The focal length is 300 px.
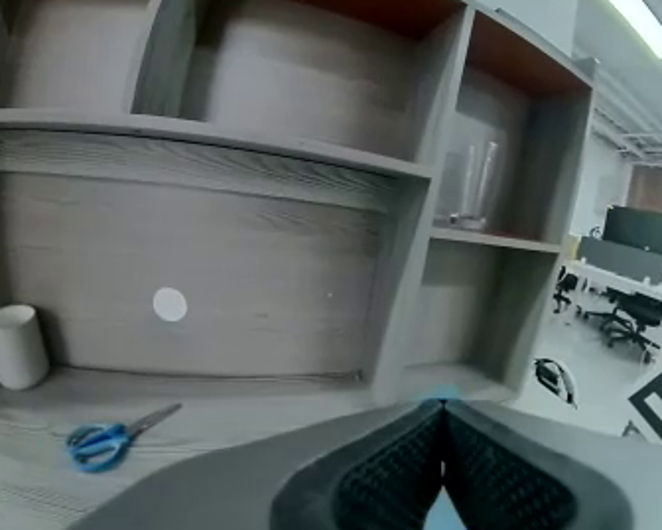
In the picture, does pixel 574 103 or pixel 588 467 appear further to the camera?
pixel 574 103

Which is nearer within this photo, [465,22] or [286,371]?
[465,22]

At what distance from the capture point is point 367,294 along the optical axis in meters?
0.477

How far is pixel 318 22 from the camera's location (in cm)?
35.2

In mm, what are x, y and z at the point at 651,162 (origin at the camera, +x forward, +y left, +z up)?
(2841, -5129, 1800)

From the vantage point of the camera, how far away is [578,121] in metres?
0.324

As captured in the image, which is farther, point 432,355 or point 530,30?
point 432,355

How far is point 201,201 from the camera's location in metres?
0.405

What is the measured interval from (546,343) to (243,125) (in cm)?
279.0

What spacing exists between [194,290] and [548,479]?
0.459 meters

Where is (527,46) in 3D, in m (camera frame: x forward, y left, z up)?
(0.275, -0.233, 0.298)

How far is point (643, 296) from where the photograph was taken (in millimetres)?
1677

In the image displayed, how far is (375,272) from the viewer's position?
0.463 metres

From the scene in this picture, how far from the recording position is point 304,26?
35.2 cm

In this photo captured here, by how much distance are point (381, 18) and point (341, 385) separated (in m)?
0.547

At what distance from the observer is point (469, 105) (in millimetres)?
406

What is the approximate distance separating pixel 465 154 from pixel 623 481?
1.597ft

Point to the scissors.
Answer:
(113, 440)
